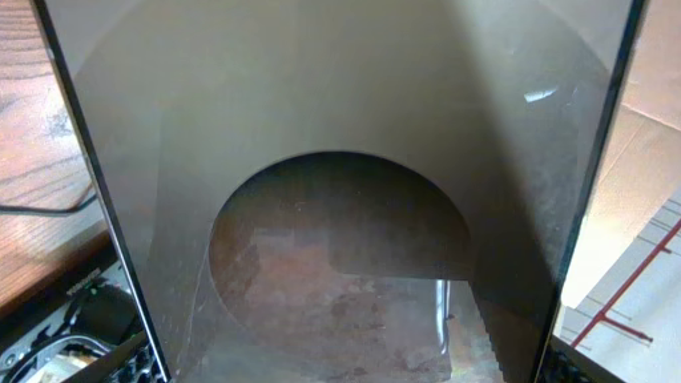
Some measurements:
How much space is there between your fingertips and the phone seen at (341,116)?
I estimate 0.056 m.
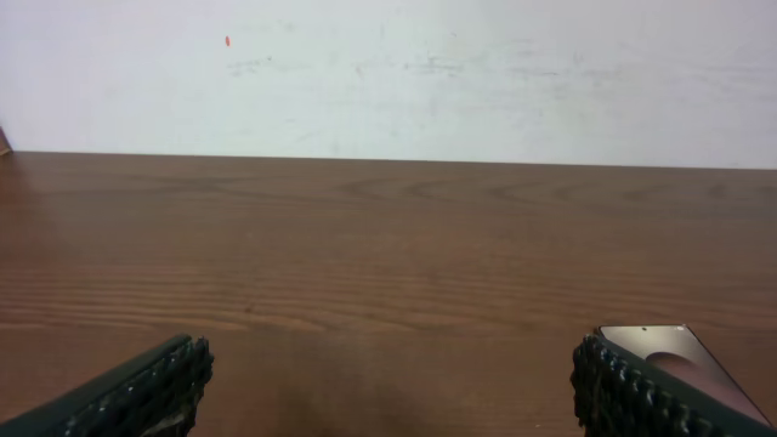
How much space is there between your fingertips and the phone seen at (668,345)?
I estimate 0.311 m.
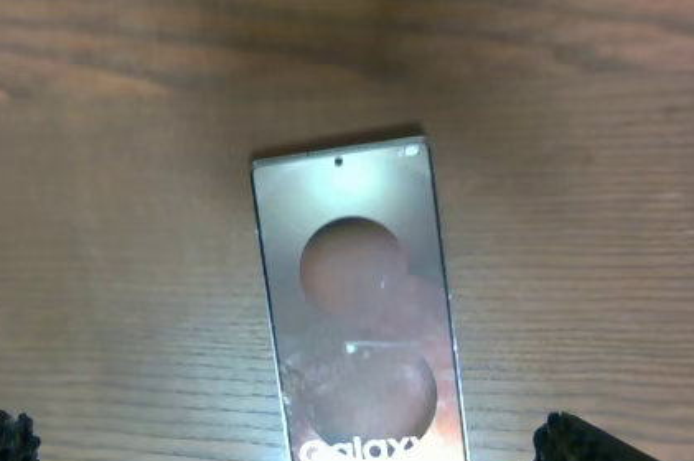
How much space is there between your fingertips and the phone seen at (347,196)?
I estimate 0.144 m.
